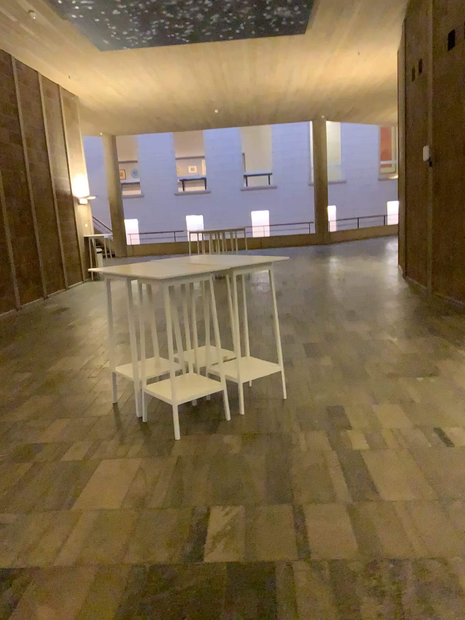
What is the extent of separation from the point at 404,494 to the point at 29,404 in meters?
3.19

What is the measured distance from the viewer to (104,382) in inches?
193

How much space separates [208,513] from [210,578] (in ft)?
1.55

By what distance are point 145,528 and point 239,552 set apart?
523mm

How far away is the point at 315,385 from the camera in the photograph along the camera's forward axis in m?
4.45

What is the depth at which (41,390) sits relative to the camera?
15.8 ft

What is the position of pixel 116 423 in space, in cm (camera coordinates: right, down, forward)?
(-88, 93, 394)

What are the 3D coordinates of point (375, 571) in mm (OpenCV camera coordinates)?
(607, 1133, 2170)

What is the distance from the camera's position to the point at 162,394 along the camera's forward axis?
11.6 feet

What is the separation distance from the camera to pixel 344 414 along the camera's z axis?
3814mm

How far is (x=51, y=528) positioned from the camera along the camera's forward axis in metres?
2.65

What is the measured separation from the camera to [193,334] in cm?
422

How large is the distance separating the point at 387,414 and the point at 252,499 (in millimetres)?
1426

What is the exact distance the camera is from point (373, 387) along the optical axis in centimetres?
426

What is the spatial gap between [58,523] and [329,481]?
1480 mm

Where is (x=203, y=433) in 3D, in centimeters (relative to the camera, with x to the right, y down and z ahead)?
(-20, 93, 367)

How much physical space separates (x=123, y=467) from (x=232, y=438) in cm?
76

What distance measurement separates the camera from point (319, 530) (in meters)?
2.48
